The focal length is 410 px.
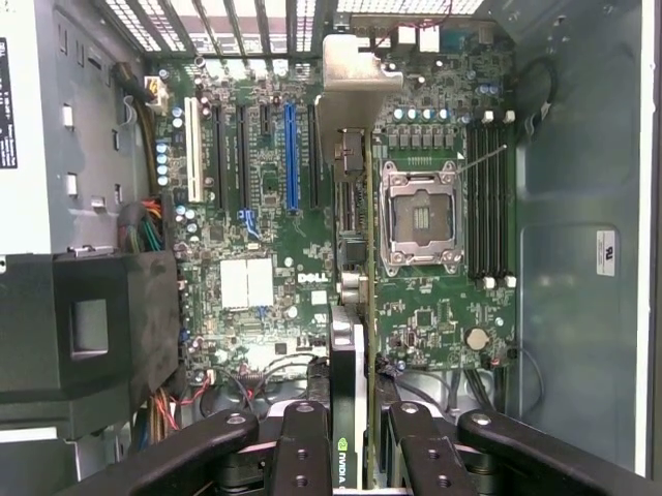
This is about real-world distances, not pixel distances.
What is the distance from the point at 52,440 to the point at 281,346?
18.2 cm

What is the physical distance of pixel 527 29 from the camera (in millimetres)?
302

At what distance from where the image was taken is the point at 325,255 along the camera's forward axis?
365 millimetres

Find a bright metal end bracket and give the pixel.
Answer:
(353, 78)

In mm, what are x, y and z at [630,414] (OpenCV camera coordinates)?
(182, 98, 244)

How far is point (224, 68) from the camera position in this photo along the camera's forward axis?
0.35m

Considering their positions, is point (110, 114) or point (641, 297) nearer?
point (641, 297)

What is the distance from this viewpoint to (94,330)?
0.23 m

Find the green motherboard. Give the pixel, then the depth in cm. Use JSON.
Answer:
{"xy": [310, 249], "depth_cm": 36.4}

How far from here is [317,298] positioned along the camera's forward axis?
14.42 inches

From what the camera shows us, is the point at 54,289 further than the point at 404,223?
No

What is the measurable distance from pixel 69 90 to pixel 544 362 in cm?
39.6

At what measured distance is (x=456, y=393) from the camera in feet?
1.31

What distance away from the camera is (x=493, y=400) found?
0.40m

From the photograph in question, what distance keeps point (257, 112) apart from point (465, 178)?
19.6 centimetres

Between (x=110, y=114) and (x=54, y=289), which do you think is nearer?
(x=54, y=289)

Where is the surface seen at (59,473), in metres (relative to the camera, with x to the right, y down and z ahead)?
(-0.151, 0.124, 0.225)

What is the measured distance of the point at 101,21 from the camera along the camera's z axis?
27.2 centimetres

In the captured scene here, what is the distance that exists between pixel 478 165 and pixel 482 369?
19.2cm
